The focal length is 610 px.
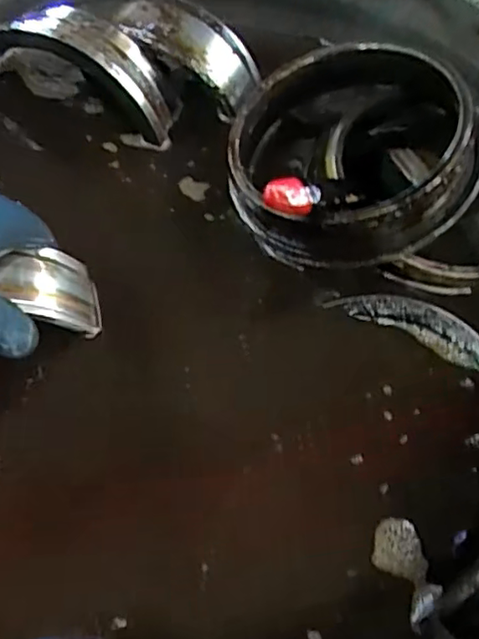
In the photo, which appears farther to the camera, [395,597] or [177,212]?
[177,212]

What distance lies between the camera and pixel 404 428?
1.210ft

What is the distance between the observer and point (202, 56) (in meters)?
0.47

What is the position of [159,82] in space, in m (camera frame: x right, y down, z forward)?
(-0.063, -0.187, 0.487)

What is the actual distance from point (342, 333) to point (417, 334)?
0.05m

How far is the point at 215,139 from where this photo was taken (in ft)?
1.54

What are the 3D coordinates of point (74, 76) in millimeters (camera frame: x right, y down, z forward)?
(-136, -199, 506)

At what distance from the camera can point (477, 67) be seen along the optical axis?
469 mm

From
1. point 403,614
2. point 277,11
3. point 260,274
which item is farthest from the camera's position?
point 277,11

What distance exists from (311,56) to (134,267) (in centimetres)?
19.9

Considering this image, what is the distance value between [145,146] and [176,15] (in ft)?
0.32

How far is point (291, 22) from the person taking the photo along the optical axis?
0.54m

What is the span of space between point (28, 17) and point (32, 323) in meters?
0.23

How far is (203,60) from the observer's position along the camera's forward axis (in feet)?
1.54

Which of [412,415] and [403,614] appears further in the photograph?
[412,415]

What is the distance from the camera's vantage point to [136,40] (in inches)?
18.42

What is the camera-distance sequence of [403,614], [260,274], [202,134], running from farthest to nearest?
[202,134], [260,274], [403,614]

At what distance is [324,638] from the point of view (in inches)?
12.15

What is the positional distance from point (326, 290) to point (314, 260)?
0.072ft

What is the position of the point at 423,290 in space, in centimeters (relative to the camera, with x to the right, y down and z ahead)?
(12.4, -2.0, 41.8)

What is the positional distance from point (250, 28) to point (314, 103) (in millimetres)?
126

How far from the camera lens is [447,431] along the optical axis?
0.37m

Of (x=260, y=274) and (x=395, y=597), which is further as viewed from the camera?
(x=260, y=274)
